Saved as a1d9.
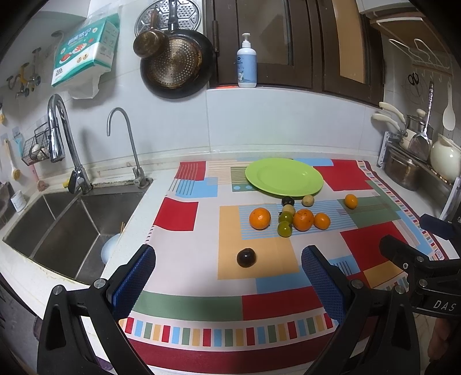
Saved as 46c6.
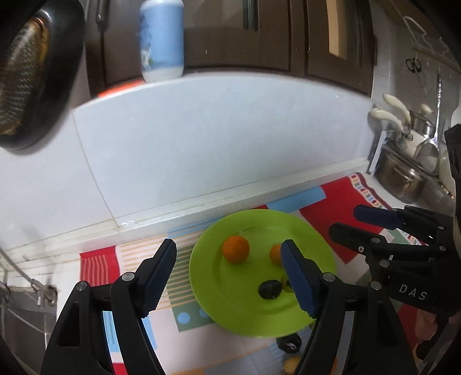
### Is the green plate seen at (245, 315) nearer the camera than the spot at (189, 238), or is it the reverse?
green plate seen at (245, 315)

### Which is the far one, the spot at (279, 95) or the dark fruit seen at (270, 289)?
spot at (279, 95)

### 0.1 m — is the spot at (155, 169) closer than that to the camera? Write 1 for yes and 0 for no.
0

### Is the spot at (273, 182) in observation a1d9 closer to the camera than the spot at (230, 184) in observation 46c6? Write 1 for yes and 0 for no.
0

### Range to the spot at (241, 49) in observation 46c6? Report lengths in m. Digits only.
0.226

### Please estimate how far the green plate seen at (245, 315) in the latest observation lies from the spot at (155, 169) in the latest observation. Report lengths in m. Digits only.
0.230

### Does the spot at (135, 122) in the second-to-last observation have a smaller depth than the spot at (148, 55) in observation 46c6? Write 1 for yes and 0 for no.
0

